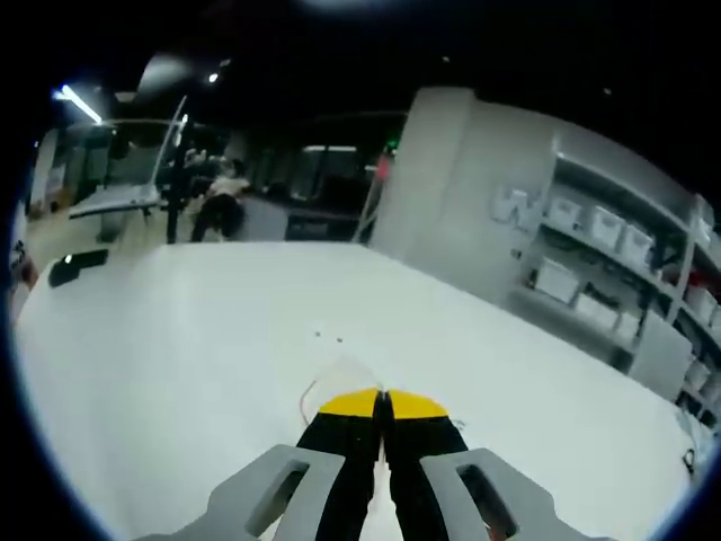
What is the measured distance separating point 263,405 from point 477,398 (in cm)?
27.5

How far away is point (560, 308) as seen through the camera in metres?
1.542

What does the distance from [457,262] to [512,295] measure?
0.697 meters

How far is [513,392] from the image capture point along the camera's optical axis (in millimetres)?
313

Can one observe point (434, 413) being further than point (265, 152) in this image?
No

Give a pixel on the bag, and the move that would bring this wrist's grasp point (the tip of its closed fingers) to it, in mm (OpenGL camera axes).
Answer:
(330, 375), offset (-65, -59, -140)

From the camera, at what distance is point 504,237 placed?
218.8cm

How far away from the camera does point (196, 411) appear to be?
0.150 metres

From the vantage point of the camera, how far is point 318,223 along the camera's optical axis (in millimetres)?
2257

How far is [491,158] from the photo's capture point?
2133 millimetres

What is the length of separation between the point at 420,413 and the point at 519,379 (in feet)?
1.274

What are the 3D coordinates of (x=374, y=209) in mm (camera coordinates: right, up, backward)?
(-15, 834, -2703)

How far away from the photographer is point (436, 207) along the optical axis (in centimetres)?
240.4

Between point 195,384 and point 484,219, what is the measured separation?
102.21 inches

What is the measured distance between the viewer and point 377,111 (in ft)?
8.859

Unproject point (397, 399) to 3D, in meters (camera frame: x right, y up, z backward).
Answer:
(0.009, -0.052, -0.095)

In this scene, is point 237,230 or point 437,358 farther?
point 237,230

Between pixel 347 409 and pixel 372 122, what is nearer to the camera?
pixel 347 409
